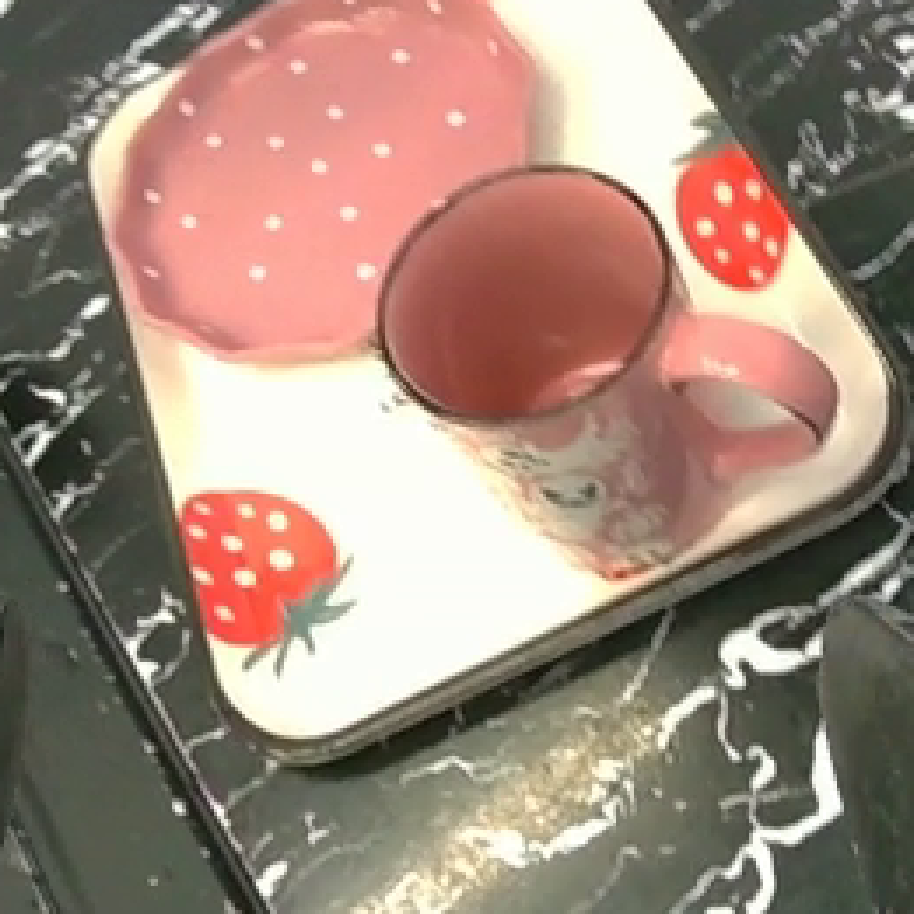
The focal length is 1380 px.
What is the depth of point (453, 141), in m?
0.570
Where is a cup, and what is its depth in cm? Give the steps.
Location: (544, 330)
Opposite edges: (424, 217), (734, 491)
Apparent span = sqrt((734 - 424)^2 + (491 - 217)^2) = 414 px
True span: about 13.3 cm
Depth = focal length * true span / apparent span = 1380 * 13.3 / 414 = 44.3 cm
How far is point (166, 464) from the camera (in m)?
0.550
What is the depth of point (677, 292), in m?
0.374
